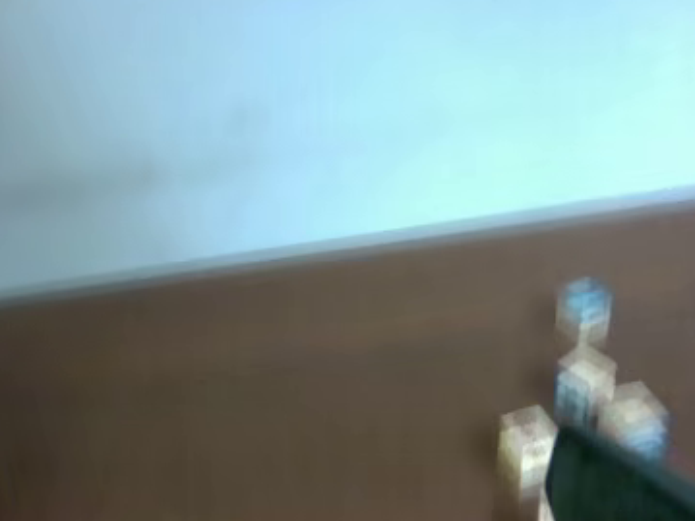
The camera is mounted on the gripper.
the blocks @ (585, 382) depth (from camera):
500 millimetres
sensor-to-pixel (196, 399) distance:
545 millimetres
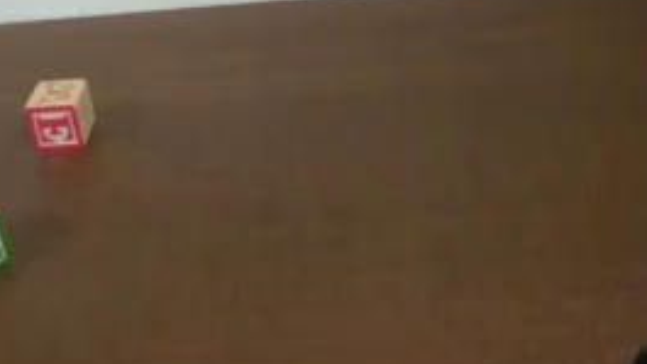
pixel (623, 67) depth (from camera):
500 millimetres
sensor-to-pixel (369, 206) distance:
398 millimetres
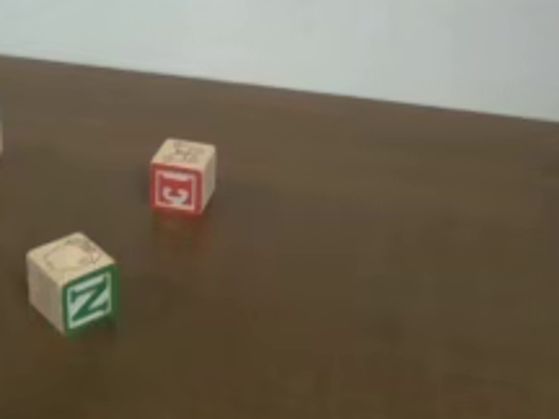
the red-framed block @ (179, 174) depth (from camera):
459 millimetres
sensor-to-pixel (218, 394) distance:
351 millimetres
